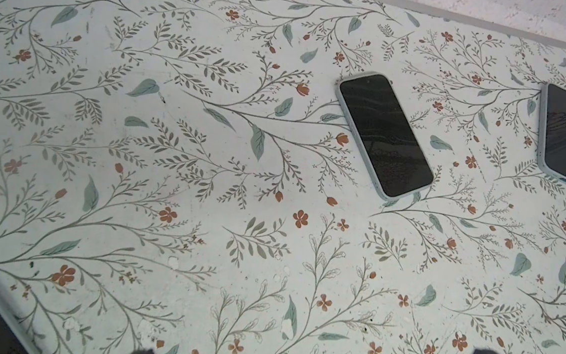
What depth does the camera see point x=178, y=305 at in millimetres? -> 302 mm
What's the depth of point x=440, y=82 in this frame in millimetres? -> 449 mm
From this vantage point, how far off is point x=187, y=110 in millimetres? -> 372 mm
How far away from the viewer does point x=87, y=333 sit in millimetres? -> 285 mm
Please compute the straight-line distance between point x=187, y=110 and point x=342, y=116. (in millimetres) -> 175 mm
